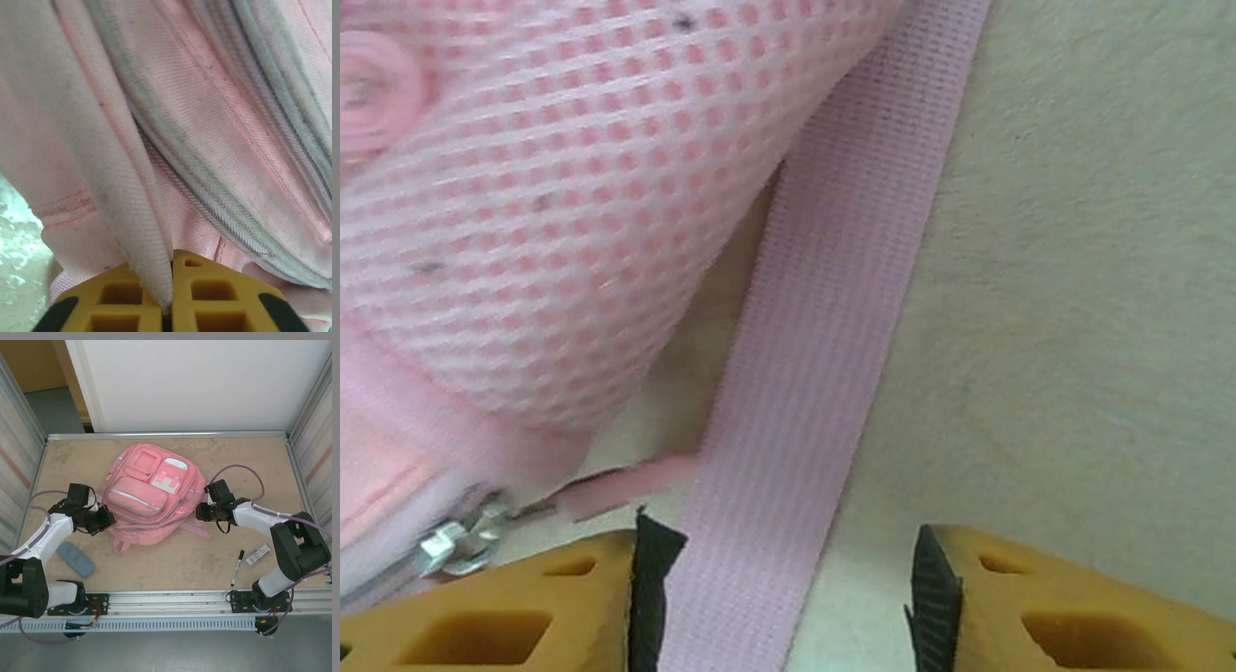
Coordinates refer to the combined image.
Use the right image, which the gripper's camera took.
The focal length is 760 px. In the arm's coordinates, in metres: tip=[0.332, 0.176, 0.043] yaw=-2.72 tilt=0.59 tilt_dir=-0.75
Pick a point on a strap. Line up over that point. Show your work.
Strap: pixel (829, 411)
Spot straight below the gripper: (838, 510)
Offset right in the image ≈ -0.001 m
Offset up in the image ≈ 0.016 m
Image right, in the arm's axes = (cos(yaw), sin(yaw)) = (cos(-2.72), sin(-2.72)) = (-0.912, -0.409)
Image up, in the arm's axes = (-sin(yaw), cos(yaw)) = (0.409, -0.912)
Move = offset right · image right + offset up · image up = -0.001 · (-0.912, -0.409) + 0.016 · (0.409, -0.912) = (0.007, -0.014) m
Goal = tip + move = (0.332, 0.176) + (0.007, -0.014) = (0.339, 0.162) m
Distance to move = √(0.007² + (-0.014)²) = 0.016 m
Already lined up (within 0.02 m)? 0.016 < 0.02, so yes
